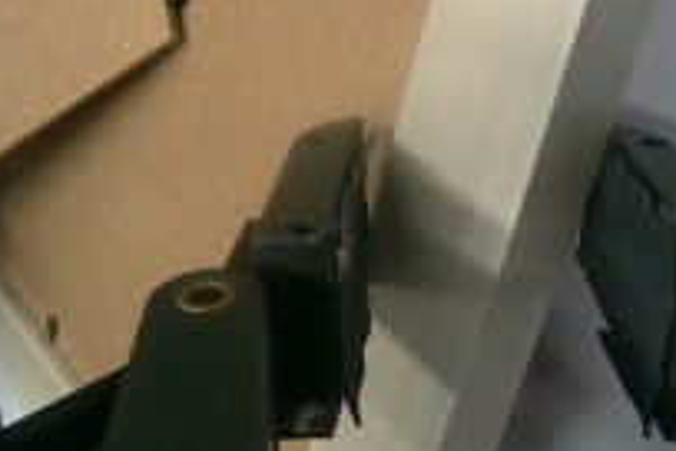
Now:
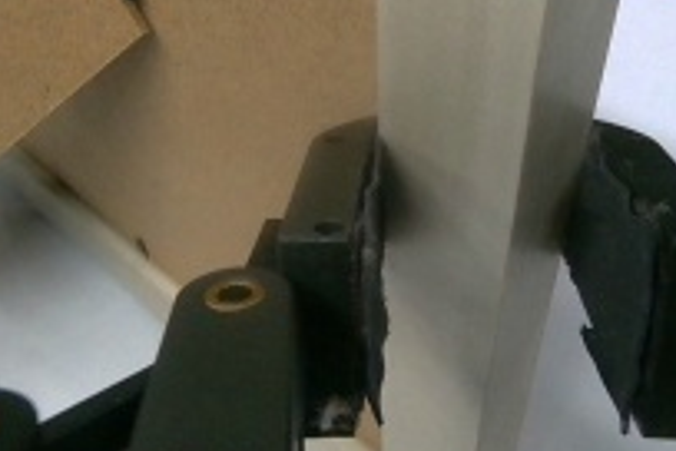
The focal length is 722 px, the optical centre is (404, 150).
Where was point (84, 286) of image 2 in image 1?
hidden
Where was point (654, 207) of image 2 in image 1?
on the gripper
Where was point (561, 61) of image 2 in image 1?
on the gripper
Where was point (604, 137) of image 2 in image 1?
on the gripper
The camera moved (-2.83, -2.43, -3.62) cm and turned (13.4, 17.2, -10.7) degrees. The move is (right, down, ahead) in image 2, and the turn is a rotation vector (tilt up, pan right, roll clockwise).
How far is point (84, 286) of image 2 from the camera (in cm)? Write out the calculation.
In image 1: hidden, so can't triangulate
Depth by eye ≈ 24.0 cm
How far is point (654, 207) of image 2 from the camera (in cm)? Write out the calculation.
In image 1: it moves with the camera, so can't triangulate
Depth by eye ≈ 7.9 cm
